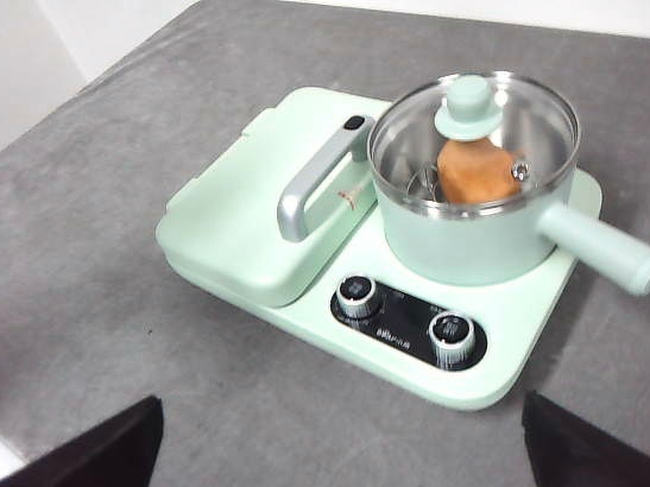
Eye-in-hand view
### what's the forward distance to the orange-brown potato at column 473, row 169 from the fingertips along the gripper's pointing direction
Approx. 30.4 cm

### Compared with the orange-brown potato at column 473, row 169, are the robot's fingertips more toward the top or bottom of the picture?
Bottom

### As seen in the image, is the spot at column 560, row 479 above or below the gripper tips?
Below

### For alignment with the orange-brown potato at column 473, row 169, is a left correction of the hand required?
No

